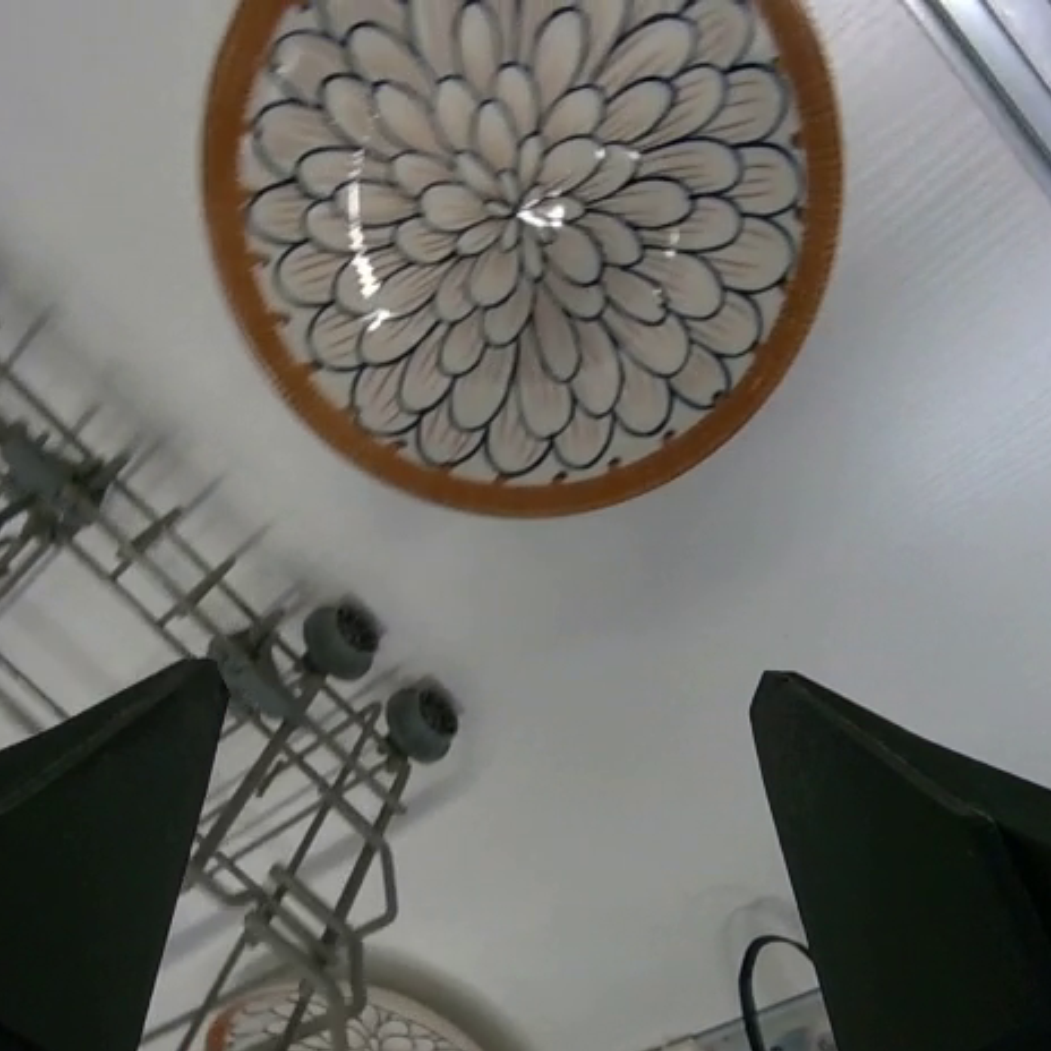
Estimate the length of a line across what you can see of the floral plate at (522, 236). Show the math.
Physical size ≈ 20.3 cm
Edge pixels: (216, 257), (830, 257)
Size in the image = 830 - 216 = 614 px
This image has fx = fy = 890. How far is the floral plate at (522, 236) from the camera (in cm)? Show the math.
Depth = focal length · physical size / size in the image = 890 · 20.3 / 614 = 29.4 cm
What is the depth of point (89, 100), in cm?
32.3
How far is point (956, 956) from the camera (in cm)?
8.4
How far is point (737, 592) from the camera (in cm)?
35.8
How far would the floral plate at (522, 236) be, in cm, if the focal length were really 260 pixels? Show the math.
Depth = focal length · physical size / size in the image = 260 · 20.3 / 614 = 8.6 cm
